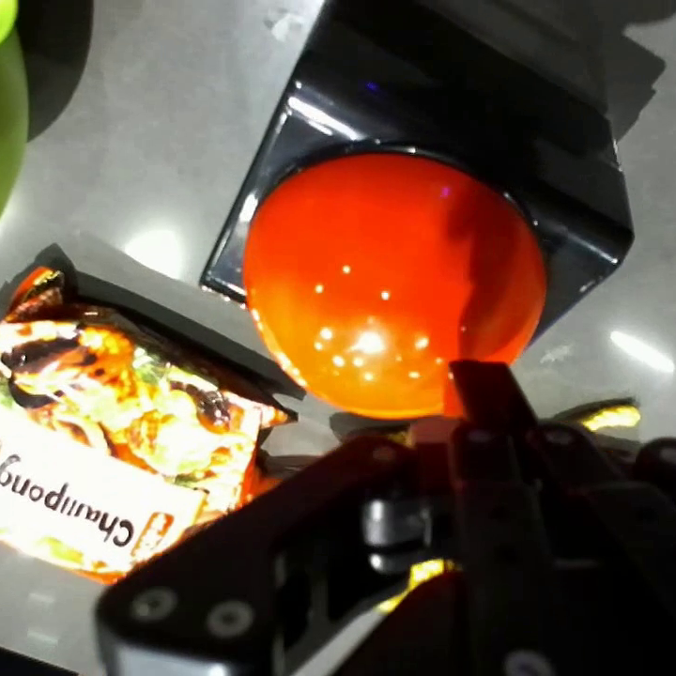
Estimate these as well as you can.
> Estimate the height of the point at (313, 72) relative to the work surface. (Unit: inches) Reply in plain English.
The point at (313, 72) is 2.8 inches above the work surface.
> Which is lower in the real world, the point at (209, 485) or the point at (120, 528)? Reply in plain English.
The one that's lower is the point at (209, 485).
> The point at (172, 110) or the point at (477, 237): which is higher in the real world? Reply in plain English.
The one that's higher is the point at (477, 237).
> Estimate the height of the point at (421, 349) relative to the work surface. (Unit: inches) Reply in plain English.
The point at (421, 349) is 4.6 inches above the work surface.
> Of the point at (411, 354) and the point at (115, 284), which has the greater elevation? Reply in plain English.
Of the point at (411, 354) and the point at (115, 284), the point at (411, 354) is higher.
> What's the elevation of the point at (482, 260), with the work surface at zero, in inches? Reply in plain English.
Relative to the work surface, the height of the point at (482, 260) is 3.8 inches.
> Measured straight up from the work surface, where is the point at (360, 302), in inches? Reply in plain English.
The point at (360, 302) is 4.4 inches above the work surface.
